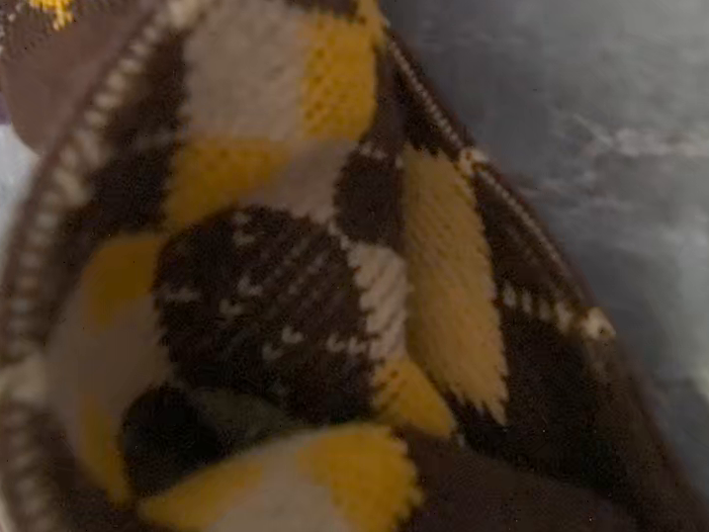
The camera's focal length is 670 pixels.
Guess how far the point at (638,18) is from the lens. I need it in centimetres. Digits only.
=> 7
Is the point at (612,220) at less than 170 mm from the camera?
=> Yes.
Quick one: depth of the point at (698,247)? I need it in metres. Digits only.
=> 0.07
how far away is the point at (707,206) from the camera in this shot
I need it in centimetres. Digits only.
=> 7
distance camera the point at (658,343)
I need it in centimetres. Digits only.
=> 7
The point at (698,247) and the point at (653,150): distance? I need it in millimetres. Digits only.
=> 11
